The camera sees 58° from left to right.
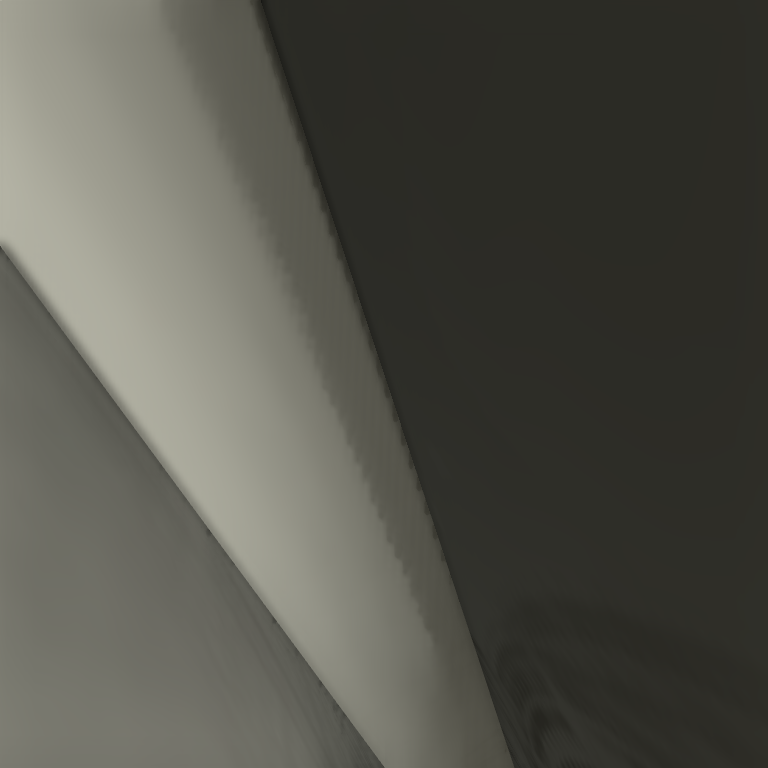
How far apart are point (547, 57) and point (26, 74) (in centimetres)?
24.9

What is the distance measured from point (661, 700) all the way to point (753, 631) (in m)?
0.114

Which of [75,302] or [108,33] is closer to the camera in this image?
[108,33]

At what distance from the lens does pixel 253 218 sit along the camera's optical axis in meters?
0.377

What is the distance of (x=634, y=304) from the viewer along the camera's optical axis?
0.522 ft

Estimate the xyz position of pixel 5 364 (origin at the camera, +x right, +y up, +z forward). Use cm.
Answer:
(-13.7, 0.7, 24.8)

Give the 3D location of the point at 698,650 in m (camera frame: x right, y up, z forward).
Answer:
(0.101, -0.085, 0.220)

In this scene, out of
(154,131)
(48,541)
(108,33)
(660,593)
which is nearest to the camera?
(48,541)

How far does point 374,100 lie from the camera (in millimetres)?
247

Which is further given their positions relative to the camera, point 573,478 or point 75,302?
point 75,302

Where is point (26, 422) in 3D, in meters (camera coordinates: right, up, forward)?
(-0.124, -0.013, 0.239)

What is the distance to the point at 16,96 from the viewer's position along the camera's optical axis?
0.977 ft

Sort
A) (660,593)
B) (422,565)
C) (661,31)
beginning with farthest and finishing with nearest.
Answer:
(422,565) > (660,593) > (661,31)

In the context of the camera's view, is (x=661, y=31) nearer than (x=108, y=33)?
Yes

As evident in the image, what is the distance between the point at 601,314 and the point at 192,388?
0.992 ft

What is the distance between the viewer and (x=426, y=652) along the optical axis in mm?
744

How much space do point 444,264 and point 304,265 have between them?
163 millimetres

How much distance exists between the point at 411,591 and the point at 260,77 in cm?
48.5

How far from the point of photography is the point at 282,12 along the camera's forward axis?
29.7cm

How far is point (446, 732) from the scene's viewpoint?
889 millimetres

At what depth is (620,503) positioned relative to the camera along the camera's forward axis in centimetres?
22.0

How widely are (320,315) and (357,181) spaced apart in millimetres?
130

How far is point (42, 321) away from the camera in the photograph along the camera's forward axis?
13.13 inches
